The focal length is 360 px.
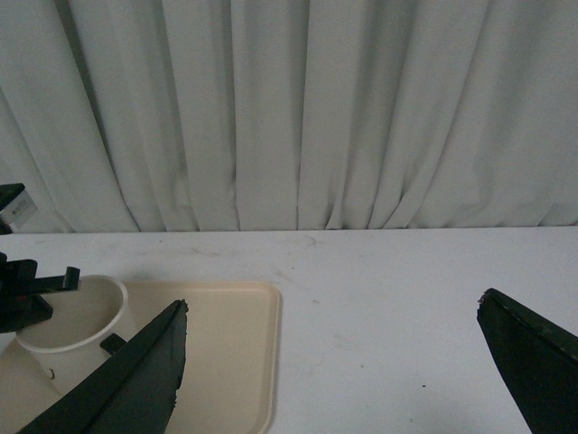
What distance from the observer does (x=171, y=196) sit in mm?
575

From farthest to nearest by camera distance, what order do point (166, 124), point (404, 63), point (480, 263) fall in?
point (480, 263) → point (166, 124) → point (404, 63)

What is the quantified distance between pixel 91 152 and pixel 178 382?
0.527m

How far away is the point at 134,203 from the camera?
592 millimetres

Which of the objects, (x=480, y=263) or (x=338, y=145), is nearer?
(x=338, y=145)

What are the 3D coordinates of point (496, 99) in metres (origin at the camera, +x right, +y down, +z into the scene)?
(0.280, -0.166, 0.483)

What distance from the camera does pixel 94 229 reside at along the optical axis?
631 mm

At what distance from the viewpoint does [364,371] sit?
38.0 centimetres

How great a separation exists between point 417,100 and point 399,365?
0.327 meters

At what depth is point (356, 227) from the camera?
623 millimetres

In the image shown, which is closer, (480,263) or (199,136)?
(199,136)

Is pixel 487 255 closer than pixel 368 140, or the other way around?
pixel 368 140

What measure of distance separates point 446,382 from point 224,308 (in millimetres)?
269

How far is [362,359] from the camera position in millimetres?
394

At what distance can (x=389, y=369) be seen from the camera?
382mm

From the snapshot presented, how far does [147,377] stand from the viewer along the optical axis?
2.99 inches

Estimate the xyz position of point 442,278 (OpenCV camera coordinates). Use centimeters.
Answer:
(21.8, 8.2, 51.0)

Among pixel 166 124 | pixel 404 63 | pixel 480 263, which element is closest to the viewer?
pixel 404 63

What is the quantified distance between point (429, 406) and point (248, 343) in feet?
0.651

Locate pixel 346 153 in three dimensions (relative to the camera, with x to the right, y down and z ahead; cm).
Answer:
(8.0, -9.7, 51.1)

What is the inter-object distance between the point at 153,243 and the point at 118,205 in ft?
0.273

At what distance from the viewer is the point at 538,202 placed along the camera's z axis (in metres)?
0.581

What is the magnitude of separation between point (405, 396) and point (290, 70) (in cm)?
40.1
